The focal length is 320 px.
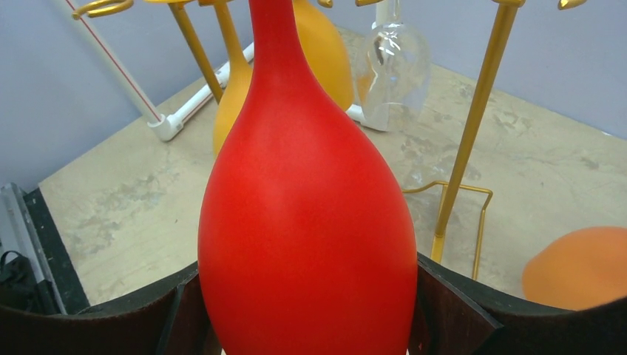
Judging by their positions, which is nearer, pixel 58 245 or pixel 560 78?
pixel 560 78

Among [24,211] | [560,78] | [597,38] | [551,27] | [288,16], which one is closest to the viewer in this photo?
[288,16]

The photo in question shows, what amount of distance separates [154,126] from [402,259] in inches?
23.73

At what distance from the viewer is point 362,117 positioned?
53.9 centimetres

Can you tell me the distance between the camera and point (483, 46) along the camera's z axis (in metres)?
0.532

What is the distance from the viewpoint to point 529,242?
0.400 meters

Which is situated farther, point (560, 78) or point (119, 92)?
point (119, 92)

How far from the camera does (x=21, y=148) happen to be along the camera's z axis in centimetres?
58.9

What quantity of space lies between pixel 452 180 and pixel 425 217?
153 millimetres

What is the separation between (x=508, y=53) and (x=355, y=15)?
0.336m

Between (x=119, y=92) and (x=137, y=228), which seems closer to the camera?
(x=137, y=228)

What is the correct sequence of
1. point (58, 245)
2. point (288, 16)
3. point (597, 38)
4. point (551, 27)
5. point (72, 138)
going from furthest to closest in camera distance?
point (72, 138) → point (58, 245) → point (551, 27) → point (597, 38) → point (288, 16)

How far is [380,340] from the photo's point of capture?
81 millimetres

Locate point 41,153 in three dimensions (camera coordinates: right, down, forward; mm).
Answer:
(-541, -55, 616)

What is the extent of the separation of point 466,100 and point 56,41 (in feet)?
2.338

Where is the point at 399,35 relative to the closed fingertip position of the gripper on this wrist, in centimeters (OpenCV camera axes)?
(6.9, -14.9, 12.0)

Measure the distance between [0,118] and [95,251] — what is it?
29.8 cm

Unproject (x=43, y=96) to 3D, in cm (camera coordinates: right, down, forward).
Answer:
(-49.7, -15.4, 57.1)

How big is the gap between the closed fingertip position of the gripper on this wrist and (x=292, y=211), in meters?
0.079

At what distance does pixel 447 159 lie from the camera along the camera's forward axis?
1.613ft

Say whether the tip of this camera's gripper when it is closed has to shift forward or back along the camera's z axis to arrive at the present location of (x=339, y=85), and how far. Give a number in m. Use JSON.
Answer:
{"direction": "forward", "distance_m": 0.166}

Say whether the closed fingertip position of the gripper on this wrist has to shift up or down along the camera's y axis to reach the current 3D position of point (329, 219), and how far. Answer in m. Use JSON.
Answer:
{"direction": "up", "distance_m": 0.018}

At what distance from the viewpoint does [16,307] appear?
42.1cm

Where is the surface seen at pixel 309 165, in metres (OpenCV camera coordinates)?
(-0.002, -0.004, 0.072)

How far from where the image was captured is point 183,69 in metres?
0.719

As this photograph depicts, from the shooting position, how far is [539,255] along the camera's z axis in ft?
0.971

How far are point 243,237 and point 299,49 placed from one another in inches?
1.75
